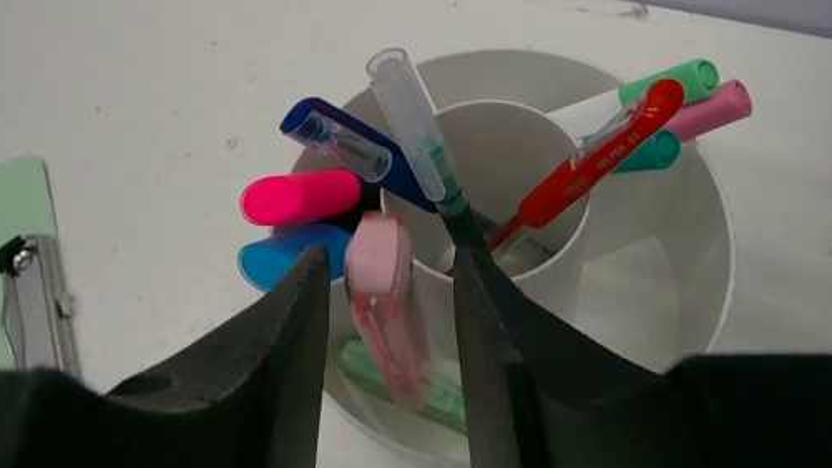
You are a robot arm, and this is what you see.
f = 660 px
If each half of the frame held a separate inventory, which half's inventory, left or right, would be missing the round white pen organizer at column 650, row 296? left
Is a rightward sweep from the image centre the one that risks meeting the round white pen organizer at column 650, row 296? yes
